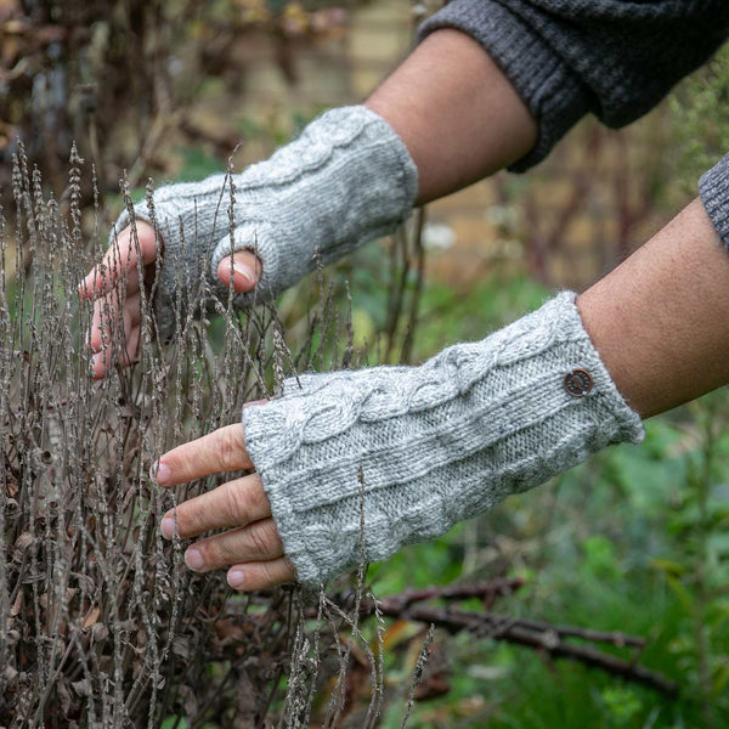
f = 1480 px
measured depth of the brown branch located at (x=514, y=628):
0.927 meters
